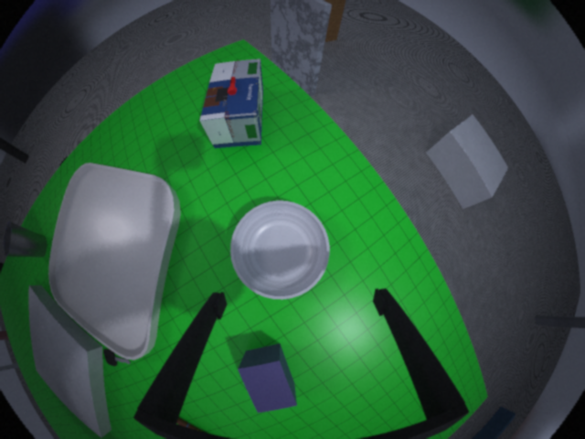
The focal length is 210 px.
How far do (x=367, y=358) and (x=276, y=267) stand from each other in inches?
6.54

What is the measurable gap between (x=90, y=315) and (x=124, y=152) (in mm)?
271

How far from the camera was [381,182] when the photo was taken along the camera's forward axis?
26.2 centimetres

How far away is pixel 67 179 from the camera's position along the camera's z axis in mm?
243

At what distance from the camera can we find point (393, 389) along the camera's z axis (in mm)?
200

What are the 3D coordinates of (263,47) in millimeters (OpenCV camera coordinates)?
(-243, -1456, 1346)

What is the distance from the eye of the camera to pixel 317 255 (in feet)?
0.738

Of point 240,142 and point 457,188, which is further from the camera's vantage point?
point 457,188

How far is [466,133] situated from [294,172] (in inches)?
53.23

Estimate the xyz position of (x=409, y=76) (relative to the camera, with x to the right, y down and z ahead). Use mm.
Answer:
(1048, -1276, 1363)

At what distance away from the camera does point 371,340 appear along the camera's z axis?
0.217m

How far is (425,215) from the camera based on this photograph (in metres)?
1.076

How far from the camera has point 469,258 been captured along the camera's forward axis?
1.030 m

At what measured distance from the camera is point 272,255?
0.232 meters

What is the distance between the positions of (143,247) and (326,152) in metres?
0.274

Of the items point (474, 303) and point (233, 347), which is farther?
point (474, 303)

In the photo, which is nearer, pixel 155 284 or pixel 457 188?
pixel 155 284

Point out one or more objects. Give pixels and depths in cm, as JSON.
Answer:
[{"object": "bowl", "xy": [280, 250], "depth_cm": 23.3}, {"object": "box", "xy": [237, 109], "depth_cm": 20.4}, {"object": "key", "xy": [112, 358], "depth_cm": 18.4}, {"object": "block", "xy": [268, 379], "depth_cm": 16.0}, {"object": "bolt", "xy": [232, 89], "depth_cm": 20.0}, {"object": "tray", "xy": [114, 254], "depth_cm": 22.0}]
